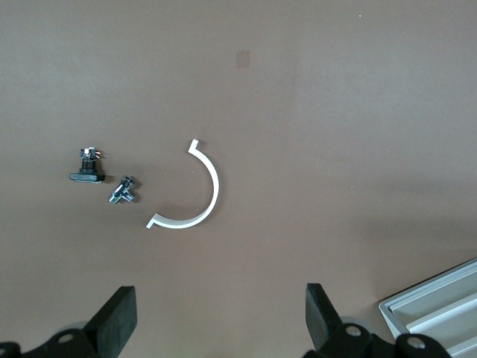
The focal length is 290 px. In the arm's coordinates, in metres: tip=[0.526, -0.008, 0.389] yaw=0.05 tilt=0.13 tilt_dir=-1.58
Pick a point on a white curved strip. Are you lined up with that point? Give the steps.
White curved strip: pixel (158, 219)
Spot straight below the gripper: (237, 169)
Gap right in the picture ~ -0.157 m
Gap up in the picture ~ -0.095 m
Picture right, in the arm's axes = (cos(yaw), sin(yaw)) = (cos(0.05), sin(0.05)) = (0.999, 0.050)
Picture up, in the arm's axes = (-sin(yaw), cos(yaw)) = (-0.050, 0.999)
Move = gap right * picture right + gap up * picture up = -0.157 * (0.999, 0.050) + (-0.095) * (-0.050, 0.999) = (-0.152, -0.103) m
Target = tip + move = (0.526, -0.008) + (-0.152, -0.103) = (0.374, -0.111) m
Distance to move = sqrt((-0.152)**2 + (-0.103)**2) = 0.184 m
Lined up (within 0.02 m)? 0.184 >= 0.02, so no
